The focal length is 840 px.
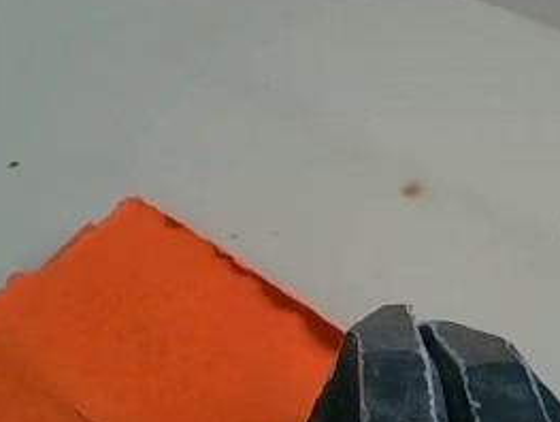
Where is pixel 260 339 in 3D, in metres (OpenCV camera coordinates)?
(-0.003, 0.019, 0.123)

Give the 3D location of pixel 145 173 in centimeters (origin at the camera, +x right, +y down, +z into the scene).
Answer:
(-2.3, -0.6, 15.2)

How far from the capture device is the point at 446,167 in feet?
0.494

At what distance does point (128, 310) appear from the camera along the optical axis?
0.128 m

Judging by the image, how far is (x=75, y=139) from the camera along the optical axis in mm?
160

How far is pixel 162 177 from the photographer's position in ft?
0.494

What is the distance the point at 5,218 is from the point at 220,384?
5.3 centimetres

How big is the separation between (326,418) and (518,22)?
13.1 centimetres

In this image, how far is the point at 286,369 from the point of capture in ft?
0.390

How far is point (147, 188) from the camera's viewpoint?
0.488 feet

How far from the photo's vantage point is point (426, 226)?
140 mm

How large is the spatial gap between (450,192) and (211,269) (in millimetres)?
44

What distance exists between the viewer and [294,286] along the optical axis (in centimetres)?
13.1

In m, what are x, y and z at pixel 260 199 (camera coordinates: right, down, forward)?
(-0.003, -0.002, 0.146)

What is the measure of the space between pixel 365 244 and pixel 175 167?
0.038 metres

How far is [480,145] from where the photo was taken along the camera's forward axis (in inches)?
6.08

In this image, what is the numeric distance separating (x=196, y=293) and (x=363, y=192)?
35mm
